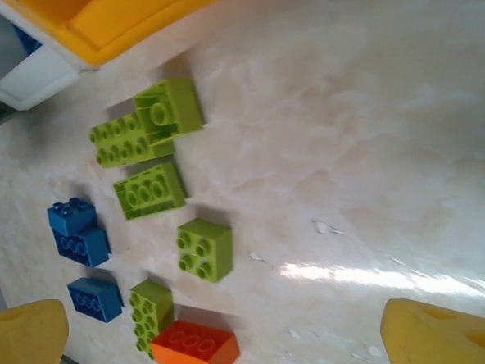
### Should the orange bin near x=97, y=25 be slid right or left to be centred horizontally, assuming the camera doesn't move?
Options: right | left
right

### What direction should the gripper shift laterally to get closer to the square green brick near x=203, y=241?
Options: left | right
left

### In this photo, with respect to the orange lego near x=201, y=352, does the orange bin near x=97, y=25 appear left or right?
Options: left | right
left

### Assuming the orange lego near x=201, y=352 stays put, should the orange bin near x=97, y=25 be carried down or up in the picture to reach it?
Options: up | down
down

